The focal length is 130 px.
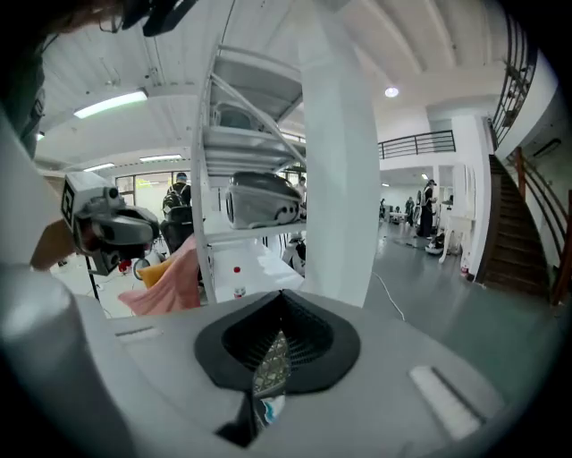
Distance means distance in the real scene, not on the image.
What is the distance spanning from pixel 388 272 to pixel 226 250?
1923 millimetres

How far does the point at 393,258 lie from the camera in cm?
171.4

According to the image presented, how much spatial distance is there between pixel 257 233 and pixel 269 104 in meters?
1.031

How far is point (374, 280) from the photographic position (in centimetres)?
127.7

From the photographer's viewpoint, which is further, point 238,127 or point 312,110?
point 238,127

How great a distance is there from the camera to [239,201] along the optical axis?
0.565 meters

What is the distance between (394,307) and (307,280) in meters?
0.941

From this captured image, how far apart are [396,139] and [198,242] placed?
6697 millimetres

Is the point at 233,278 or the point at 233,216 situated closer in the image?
the point at 233,216

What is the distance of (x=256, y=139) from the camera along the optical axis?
2.123 feet

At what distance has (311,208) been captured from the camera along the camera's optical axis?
582mm

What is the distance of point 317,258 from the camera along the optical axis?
584 millimetres

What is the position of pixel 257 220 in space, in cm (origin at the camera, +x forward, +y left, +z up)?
(60.1, 11.6, 2.6)

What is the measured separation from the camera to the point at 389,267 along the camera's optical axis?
1.485 m

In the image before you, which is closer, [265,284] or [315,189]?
[315,189]

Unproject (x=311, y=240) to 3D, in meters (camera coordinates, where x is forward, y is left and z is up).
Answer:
(0.602, -0.127, -0.064)

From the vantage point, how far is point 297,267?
1.231m

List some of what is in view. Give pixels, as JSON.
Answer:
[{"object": "white pillar", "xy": [336, 151]}]
